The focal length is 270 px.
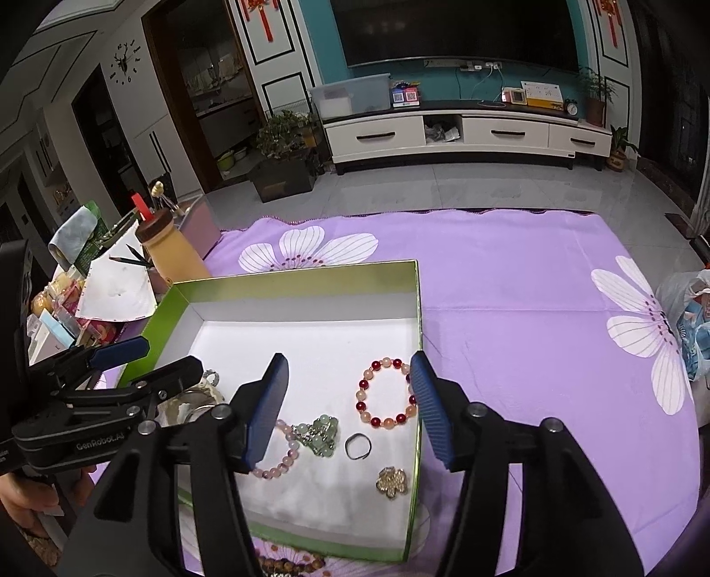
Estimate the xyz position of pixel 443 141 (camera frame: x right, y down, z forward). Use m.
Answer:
(0.573, -0.907, 1.449)

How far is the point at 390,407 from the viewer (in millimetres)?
202

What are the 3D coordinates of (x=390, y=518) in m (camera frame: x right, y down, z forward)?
(0.027, 0.160, 0.138)

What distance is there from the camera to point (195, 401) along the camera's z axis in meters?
0.207

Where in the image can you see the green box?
(417, 310)

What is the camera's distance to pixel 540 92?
1.168 m

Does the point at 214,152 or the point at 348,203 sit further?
the point at 214,152

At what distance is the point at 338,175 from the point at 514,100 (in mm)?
1361

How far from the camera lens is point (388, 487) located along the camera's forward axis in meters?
0.147

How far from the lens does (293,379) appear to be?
0.789 ft

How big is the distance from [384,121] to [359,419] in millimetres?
1626

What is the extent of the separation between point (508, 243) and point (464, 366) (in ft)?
0.618

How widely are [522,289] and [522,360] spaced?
89 mm

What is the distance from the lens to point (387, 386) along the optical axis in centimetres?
21.7

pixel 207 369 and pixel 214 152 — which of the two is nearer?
pixel 207 369

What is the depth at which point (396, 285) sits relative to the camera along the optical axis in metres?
0.231

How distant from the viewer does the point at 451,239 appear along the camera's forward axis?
0.335 m

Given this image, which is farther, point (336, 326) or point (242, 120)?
point (242, 120)
